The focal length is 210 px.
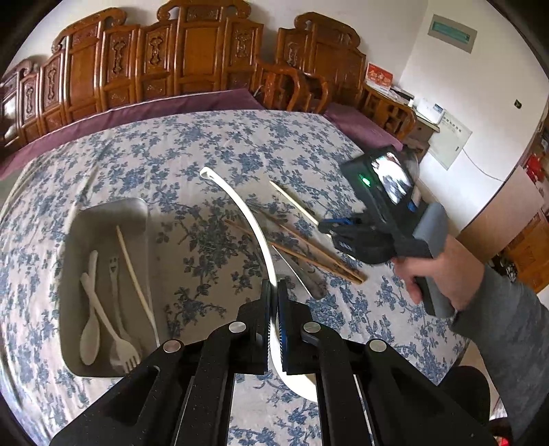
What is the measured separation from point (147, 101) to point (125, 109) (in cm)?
12.4

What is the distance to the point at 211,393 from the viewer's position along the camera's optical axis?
0.153 feet

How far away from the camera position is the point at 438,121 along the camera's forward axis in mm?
1111

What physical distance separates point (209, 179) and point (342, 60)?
4.711ft

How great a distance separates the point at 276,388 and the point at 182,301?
0.476 feet

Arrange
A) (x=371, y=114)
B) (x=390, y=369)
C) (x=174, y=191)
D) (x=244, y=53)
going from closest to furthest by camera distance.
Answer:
1. (x=390, y=369)
2. (x=174, y=191)
3. (x=244, y=53)
4. (x=371, y=114)

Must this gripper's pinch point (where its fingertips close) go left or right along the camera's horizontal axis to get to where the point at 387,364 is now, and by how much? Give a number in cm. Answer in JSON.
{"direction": "right", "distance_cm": 4.0}

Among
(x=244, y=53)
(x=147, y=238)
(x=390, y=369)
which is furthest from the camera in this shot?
(x=244, y=53)

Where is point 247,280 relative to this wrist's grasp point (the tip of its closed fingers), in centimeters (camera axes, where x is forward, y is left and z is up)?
(12.4, 3.3, -2.4)

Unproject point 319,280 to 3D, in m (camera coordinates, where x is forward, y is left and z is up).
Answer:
(0.275, -0.061, -0.063)

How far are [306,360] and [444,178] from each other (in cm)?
191.8

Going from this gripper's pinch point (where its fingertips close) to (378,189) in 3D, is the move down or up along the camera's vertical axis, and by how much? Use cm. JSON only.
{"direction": "up", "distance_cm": 7.4}

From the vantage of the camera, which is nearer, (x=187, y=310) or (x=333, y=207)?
(x=187, y=310)

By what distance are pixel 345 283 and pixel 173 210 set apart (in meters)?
0.274

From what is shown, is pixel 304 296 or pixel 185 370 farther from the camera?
pixel 304 296

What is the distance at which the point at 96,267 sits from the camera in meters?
0.205

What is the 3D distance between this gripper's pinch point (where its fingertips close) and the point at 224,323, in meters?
0.121

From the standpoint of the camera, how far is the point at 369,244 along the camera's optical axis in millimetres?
189

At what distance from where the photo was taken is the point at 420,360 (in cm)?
21.7

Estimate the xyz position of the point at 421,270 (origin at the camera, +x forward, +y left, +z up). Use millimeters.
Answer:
(162, -139, -35)

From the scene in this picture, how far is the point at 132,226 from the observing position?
0.251m

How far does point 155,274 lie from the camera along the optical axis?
9.04 inches

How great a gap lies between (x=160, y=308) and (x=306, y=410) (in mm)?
193

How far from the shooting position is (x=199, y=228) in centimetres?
28.5

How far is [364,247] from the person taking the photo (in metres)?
0.195

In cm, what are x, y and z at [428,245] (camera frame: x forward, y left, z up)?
(14.4, -13.0, -1.0)

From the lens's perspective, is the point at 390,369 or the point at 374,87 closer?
the point at 390,369
